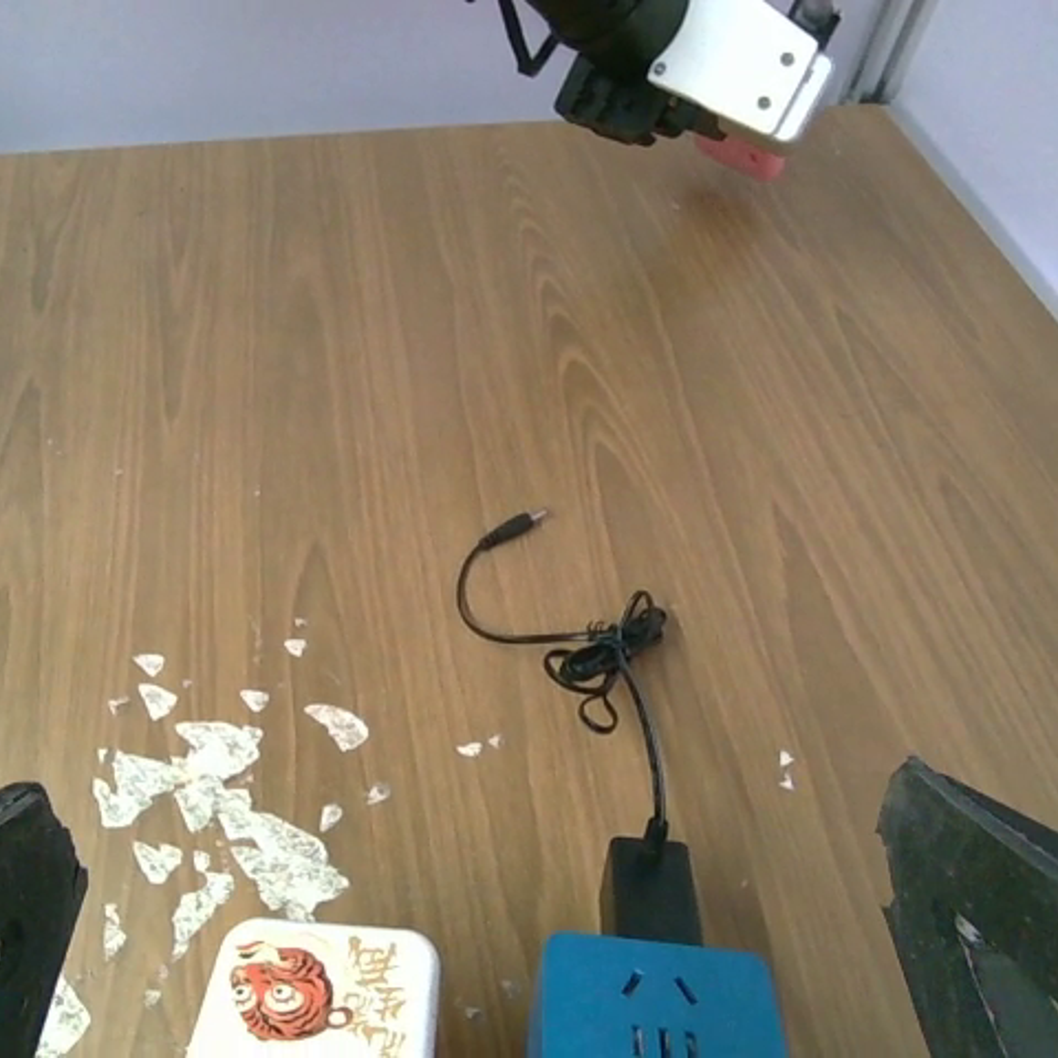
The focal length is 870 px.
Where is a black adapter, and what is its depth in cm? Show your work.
Pixel: (644, 893)
Edges: (602, 891), (693, 891)
Size in the image = 693 - 602 = 91 px
Physical size ≈ 2.7 cm
Distance from the camera = focal length · physical size / size in the image = 870 · 2.7 / 91 = 25.8 cm
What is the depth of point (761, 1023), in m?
0.209
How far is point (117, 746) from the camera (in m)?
0.329
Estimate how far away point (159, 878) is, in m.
0.302
